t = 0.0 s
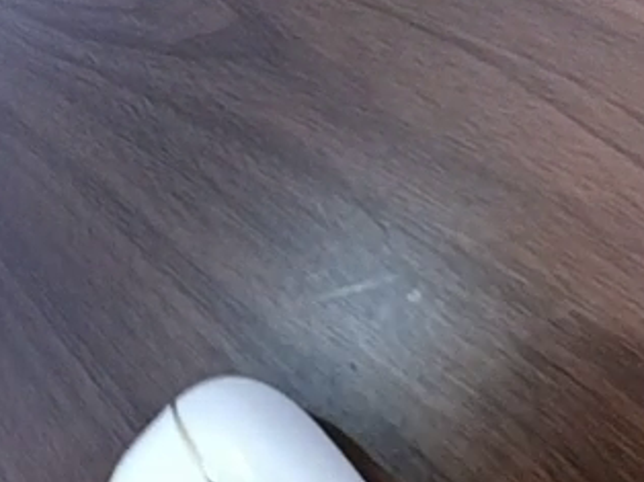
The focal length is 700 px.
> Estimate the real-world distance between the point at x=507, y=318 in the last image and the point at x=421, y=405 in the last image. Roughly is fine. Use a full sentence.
A string stretched from the point at x=507, y=318 in the last image to the point at x=421, y=405 in the last image would measure 0.02 m.
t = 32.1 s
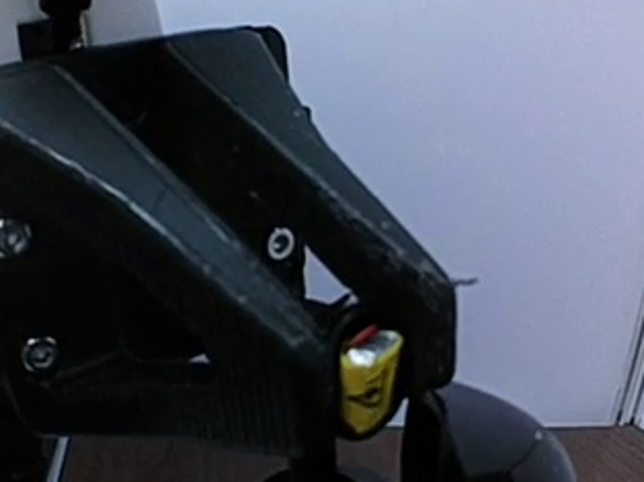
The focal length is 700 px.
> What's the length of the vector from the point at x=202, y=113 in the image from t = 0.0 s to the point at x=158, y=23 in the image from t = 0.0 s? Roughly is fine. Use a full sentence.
Taking depth into account, the point at x=202, y=113 in the image from t = 0.0 s and the point at x=158, y=23 in the image from t = 0.0 s are 0.05 m apart.
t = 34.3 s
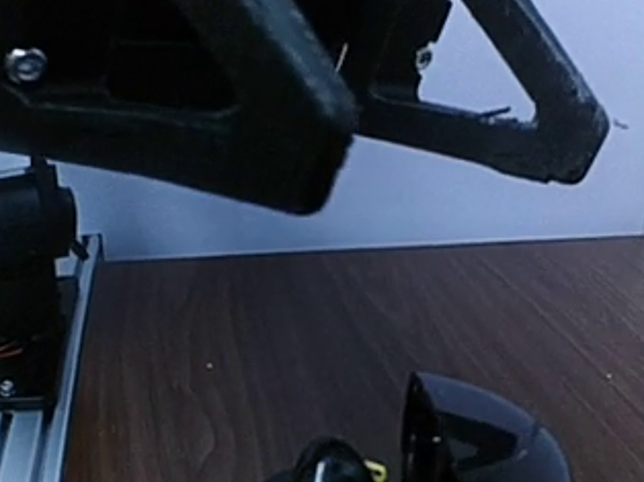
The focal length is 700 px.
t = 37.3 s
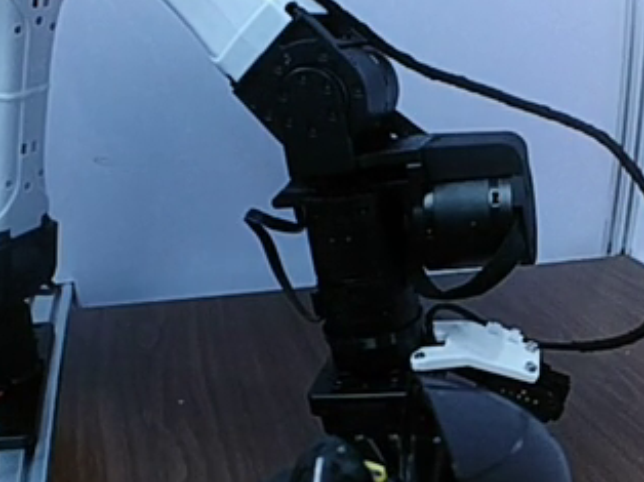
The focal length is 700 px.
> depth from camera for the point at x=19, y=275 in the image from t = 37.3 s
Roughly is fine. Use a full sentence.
The picture puts the point at x=19, y=275 in the image from t = 37.3 s at a depth of 0.49 m.
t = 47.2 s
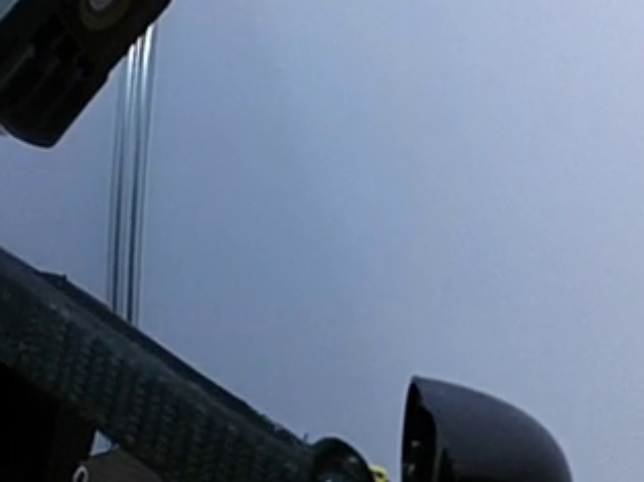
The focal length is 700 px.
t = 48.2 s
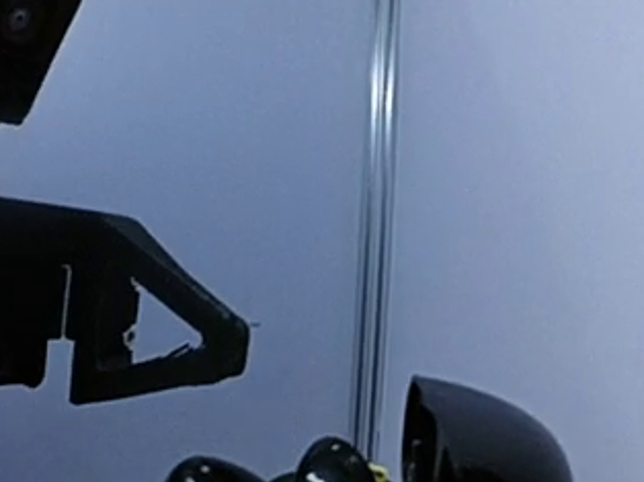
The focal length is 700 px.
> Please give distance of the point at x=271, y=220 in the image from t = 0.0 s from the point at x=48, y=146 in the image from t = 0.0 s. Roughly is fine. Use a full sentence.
The estimated distance from the point at x=48, y=146 in the image from t = 0.0 s to the point at x=271, y=220 in the image from t = 0.0 s is 0.09 m.
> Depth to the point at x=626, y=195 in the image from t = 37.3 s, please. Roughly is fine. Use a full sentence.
Looking through the camera, the point at x=626, y=195 in the image from t = 37.3 s is about 0.90 m away.
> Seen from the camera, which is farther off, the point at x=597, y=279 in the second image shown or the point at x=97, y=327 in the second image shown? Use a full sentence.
Comparing the point at x=97, y=327 in the second image shown and the point at x=597, y=279 in the second image shown, the more distant object is the point at x=597, y=279 in the second image shown.
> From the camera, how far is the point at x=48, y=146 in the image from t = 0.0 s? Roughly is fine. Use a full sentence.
The point at x=48, y=146 in the image from t = 0.0 s lies at roughly 0.20 m from the camera.
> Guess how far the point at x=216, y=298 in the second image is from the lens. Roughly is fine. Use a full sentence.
The estimated depth of the point at x=216, y=298 in the second image from the camera is 0.07 m.
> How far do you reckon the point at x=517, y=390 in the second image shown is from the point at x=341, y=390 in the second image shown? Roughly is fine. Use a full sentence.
In the real scene, the point at x=517, y=390 in the second image shown and the point at x=341, y=390 in the second image shown are separated by 0.84 m, point to point.
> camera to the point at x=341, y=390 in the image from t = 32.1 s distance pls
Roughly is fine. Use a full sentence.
The estimated depth of the point at x=341, y=390 in the image from t = 32.1 s from the camera is 0.07 m.
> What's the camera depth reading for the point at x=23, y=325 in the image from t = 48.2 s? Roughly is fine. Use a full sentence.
In camera coordinates, the point at x=23, y=325 in the image from t = 48.2 s has a depth of 0.22 m.
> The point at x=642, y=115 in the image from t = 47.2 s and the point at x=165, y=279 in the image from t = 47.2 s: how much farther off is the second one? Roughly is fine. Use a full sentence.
Subtracting the depth of the point at x=642, y=115 in the image from t = 47.2 s from that of the point at x=165, y=279 in the image from t = 47.2 s gives 0.31 m.
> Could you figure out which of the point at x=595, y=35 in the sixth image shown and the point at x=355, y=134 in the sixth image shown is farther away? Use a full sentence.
In terms of distance to the camera, between the point at x=595, y=35 in the sixth image shown and the point at x=355, y=134 in the sixth image shown the larger belongs to the point at x=355, y=134 in the sixth image shown.
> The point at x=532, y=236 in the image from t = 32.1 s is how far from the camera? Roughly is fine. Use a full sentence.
The point at x=532, y=236 in the image from t = 32.1 s appears at a camera distance of 0.82 m.
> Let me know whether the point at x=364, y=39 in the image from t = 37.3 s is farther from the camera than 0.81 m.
no
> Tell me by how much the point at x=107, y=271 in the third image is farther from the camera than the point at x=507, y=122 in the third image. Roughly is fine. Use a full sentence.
Taking the point at x=507, y=122 in the third image as the reference, the point at x=107, y=271 in the third image is farther away by 0.52 m.
